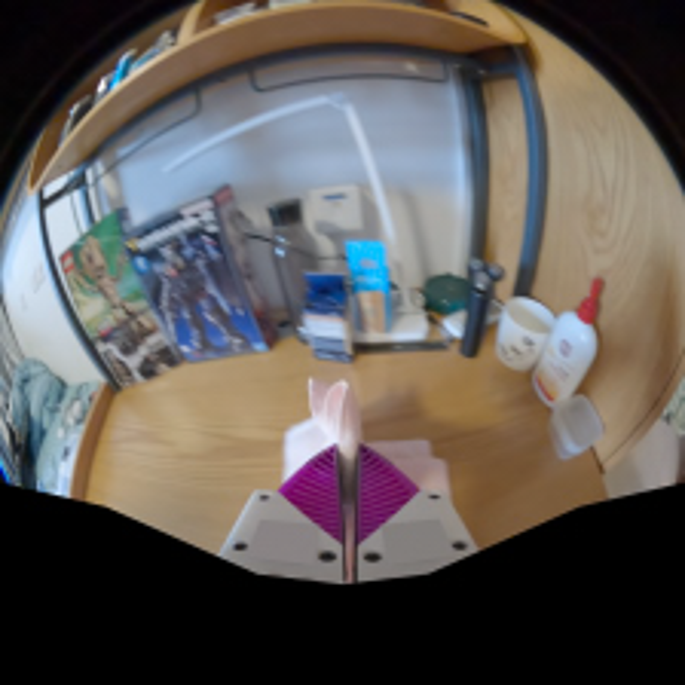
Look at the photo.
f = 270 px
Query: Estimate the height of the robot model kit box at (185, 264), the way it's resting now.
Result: approximately 29.1 centimeters
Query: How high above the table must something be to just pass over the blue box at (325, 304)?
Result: approximately 14.0 centimeters
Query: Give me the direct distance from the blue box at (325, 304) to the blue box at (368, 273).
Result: approximately 7.8 centimeters
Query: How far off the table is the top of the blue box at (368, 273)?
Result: approximately 18.2 centimeters
